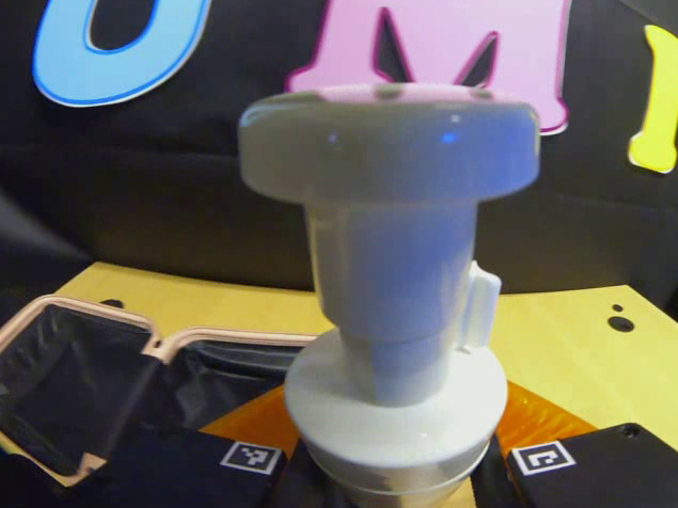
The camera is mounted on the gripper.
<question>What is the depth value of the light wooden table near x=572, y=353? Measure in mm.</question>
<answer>about 406 mm</answer>
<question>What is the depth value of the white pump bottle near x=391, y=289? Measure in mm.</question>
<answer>about 54 mm</answer>
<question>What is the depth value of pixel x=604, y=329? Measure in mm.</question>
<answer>about 444 mm</answer>
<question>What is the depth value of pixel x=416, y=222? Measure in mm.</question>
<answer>about 47 mm</answer>
